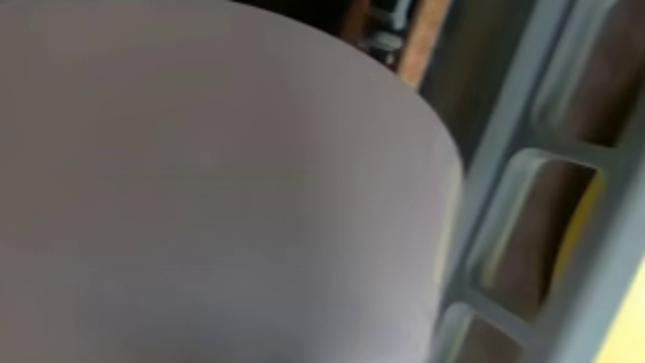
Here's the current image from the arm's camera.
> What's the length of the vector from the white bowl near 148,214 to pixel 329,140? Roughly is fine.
29 mm
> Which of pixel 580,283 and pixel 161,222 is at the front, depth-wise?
Pixel 161,222
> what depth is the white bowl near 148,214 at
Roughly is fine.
92 mm
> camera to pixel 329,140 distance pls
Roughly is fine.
103 mm
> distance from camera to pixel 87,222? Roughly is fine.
91 mm
